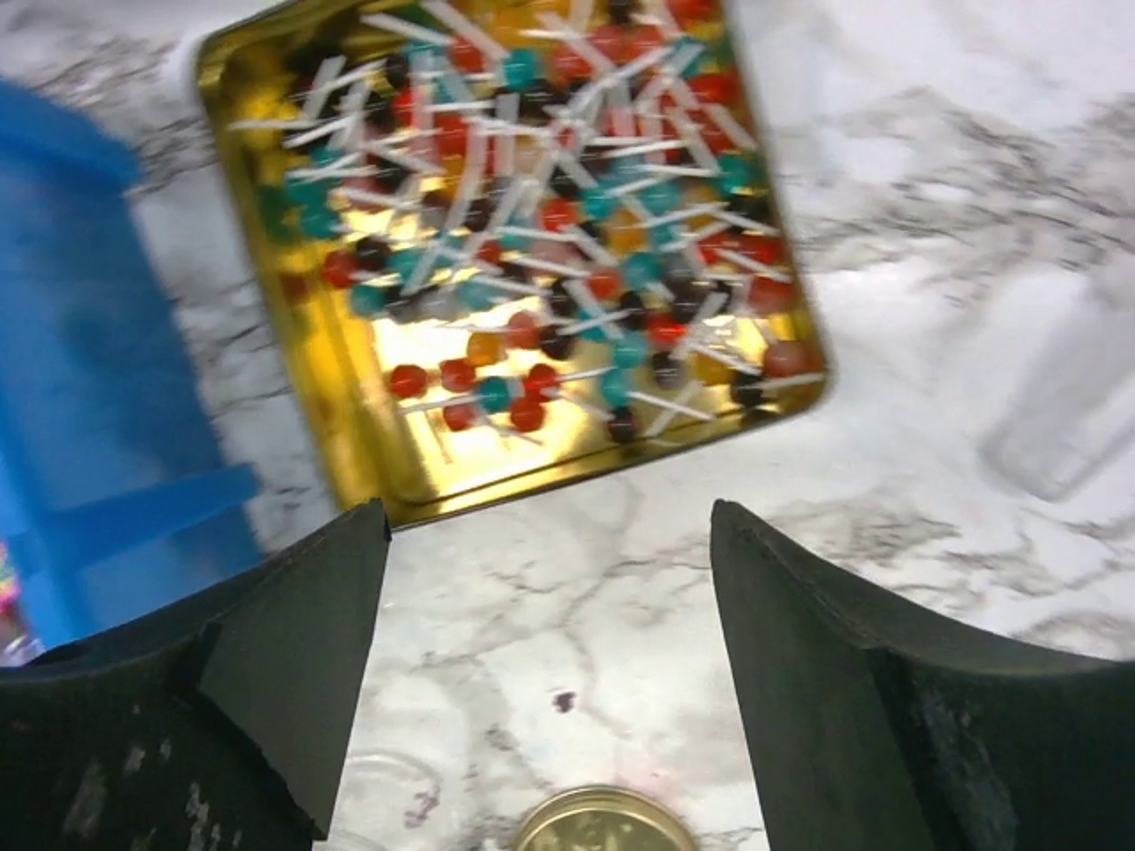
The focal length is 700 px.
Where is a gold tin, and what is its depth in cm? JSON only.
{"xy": [593, 816], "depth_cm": 28.5}
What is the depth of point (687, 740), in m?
0.287
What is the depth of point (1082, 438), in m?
0.258
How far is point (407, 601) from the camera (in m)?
0.292
